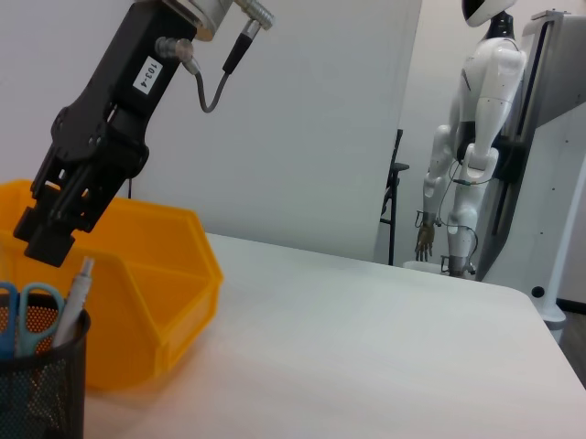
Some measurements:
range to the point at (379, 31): 769mm
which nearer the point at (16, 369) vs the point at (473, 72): the point at (16, 369)
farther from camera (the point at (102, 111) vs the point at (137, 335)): the point at (137, 335)
